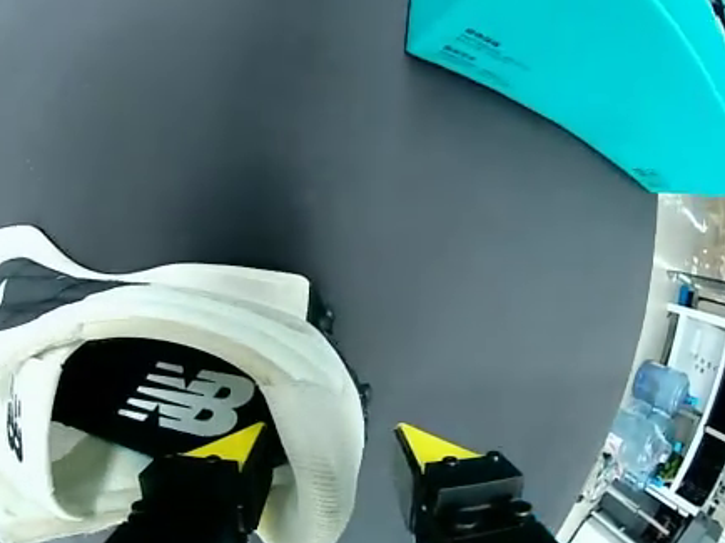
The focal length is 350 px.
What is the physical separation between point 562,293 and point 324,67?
224 millimetres

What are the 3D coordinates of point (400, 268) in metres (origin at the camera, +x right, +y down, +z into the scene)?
(0.021, -0.002, 0.192)

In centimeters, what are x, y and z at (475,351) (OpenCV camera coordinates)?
(7.4, 5.1, 21.6)

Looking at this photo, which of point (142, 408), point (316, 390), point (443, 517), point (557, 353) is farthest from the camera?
point (557, 353)

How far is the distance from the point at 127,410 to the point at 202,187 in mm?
109

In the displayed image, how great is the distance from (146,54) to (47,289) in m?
0.13

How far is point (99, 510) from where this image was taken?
0.241ft

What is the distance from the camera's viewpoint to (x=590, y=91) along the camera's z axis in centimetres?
15.7

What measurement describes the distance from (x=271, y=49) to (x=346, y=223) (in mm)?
105

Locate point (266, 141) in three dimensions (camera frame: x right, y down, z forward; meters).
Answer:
(-0.047, -0.066, 0.163)

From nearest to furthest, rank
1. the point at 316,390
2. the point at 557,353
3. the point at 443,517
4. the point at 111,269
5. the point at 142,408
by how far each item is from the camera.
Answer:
the point at 443,517, the point at 316,390, the point at 142,408, the point at 111,269, the point at 557,353

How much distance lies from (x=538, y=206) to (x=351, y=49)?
0.16m

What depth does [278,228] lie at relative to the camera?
17.0 centimetres

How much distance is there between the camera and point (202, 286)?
5.82 inches

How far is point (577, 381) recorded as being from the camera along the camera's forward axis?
0.26 m

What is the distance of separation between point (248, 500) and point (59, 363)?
6.4cm

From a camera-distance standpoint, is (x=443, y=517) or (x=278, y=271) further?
(x=278, y=271)

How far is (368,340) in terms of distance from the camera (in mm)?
192

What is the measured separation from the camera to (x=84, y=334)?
7.3 centimetres

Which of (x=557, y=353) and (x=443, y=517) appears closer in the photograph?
(x=443, y=517)

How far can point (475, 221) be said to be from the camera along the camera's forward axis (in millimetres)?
205

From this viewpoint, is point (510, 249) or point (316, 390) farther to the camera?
point (510, 249)

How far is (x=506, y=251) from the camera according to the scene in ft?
0.71
